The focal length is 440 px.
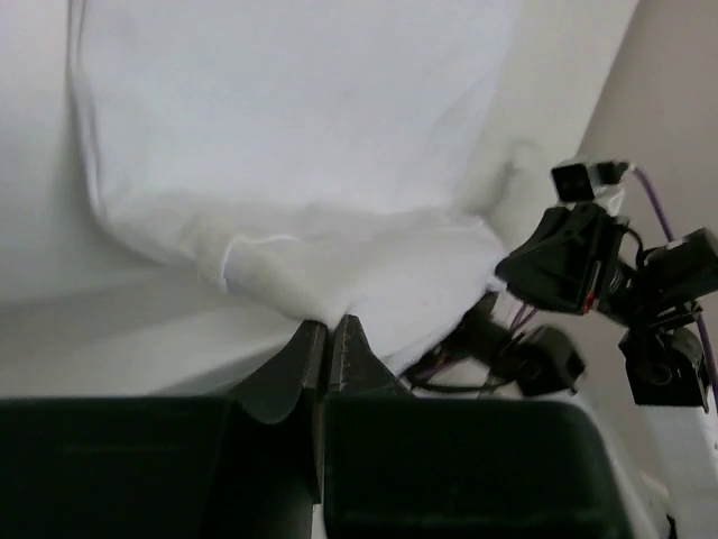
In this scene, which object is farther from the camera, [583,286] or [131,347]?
[583,286]

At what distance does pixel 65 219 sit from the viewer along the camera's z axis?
17.0cm

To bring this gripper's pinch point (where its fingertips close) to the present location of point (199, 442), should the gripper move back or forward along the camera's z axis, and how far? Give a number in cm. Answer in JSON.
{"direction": "back", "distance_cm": 11.6}

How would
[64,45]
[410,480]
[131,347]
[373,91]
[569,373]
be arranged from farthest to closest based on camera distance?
1. [569,373]
2. [373,91]
3. [131,347]
4. [64,45]
5. [410,480]

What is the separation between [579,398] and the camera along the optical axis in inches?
19.65

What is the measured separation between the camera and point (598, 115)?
0.695m

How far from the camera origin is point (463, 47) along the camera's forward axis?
1.127ft

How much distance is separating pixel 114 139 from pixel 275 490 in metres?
0.165

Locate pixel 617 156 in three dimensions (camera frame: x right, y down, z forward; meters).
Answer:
(0.426, -0.184, 0.694)

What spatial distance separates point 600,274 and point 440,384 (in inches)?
11.07

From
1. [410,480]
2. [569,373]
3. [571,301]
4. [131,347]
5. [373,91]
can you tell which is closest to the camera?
[410,480]

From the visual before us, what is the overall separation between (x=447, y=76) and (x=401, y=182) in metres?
0.089

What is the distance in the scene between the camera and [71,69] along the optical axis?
15.1cm

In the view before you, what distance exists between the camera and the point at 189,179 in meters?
0.213

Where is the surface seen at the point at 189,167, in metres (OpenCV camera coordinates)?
(-0.078, -0.050, 0.212)

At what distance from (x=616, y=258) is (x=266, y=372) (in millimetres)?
395

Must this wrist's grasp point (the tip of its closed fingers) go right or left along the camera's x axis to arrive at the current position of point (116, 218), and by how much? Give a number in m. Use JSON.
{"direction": "left", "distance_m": 0.092}

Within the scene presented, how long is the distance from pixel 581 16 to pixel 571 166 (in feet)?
0.629

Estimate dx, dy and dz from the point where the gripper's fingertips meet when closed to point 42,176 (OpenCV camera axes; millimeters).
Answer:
(-106, -51, 8)

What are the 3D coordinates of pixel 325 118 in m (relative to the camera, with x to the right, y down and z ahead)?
(-0.015, -0.094, 0.268)

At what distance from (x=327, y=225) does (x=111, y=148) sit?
0.150 m

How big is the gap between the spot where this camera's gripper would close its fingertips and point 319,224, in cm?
15.4

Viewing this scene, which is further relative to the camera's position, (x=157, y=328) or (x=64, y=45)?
(x=157, y=328)

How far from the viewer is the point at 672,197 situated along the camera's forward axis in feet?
2.177

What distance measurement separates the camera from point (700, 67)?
609mm

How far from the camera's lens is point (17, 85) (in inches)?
5.57

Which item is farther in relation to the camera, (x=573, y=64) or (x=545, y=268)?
(x=573, y=64)
